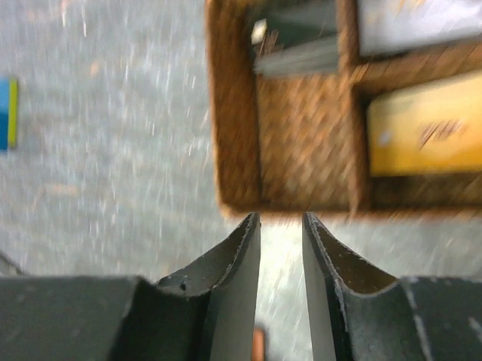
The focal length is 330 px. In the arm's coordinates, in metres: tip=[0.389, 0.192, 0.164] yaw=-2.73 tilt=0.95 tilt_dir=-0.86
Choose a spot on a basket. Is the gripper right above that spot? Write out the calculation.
Basket: at (291, 139)
Spot straight below the gripper: (337, 204)
Error right in the picture ≈ -0.056 m
Error up in the picture ≈ 0.058 m
Picture right, in the arm's axes = (cos(yaw), sin(yaw)) = (cos(-2.73), sin(-2.73)) = (-0.916, -0.400)
Picture up, in the arm's axes = (-sin(yaw), cos(yaw)) = (0.400, -0.916)
Move = error right · picture right + error up · picture up = -0.056 · (-0.916, -0.400) + 0.058 · (0.400, -0.916) = (0.074, -0.031) m
Target = tip + move = (0.389, 0.192) + (0.074, -0.031) = (0.463, 0.161) m
Length of the move = √(0.074² + (-0.031)²) = 0.080 m
Lined up (within 0.02 m)? 0.080 ≥ 0.02, so no
